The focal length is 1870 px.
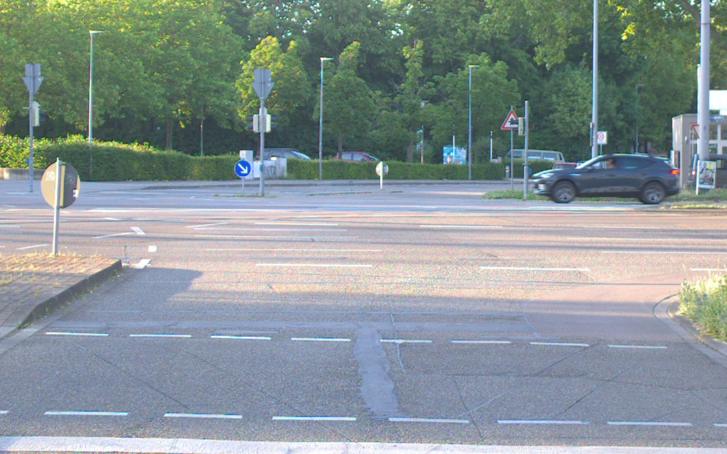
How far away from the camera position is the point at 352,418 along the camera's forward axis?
11.8 meters

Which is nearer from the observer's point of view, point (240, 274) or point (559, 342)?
point (559, 342)

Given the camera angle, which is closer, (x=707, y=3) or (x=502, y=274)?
(x=502, y=274)

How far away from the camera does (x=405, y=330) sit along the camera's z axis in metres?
16.7

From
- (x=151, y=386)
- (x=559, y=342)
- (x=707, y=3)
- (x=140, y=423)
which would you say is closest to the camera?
(x=140, y=423)

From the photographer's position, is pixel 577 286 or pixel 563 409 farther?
pixel 577 286

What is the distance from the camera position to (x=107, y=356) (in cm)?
1448

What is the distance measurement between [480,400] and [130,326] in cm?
500

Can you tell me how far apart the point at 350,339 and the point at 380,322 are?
1490 millimetres

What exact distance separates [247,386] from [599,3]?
54.0 meters

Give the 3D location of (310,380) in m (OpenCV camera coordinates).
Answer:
(-0.38, 1.09, 13.28)

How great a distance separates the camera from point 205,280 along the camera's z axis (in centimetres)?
2235

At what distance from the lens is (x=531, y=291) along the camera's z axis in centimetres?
2187

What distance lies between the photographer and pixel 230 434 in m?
10.8

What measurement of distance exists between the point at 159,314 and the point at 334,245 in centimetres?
1116

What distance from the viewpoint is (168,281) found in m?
22.2

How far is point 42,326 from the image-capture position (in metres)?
16.5

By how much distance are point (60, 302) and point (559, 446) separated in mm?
8009

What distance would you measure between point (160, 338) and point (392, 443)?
5.56 m

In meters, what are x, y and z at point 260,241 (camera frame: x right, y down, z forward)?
(-1.64, 0.24, 29.59)

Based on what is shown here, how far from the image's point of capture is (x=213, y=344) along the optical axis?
50.5ft

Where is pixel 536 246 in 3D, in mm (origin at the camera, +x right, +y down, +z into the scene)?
(2713, 300, 29313)

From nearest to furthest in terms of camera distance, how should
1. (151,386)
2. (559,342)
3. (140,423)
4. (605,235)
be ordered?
(140,423)
(151,386)
(559,342)
(605,235)
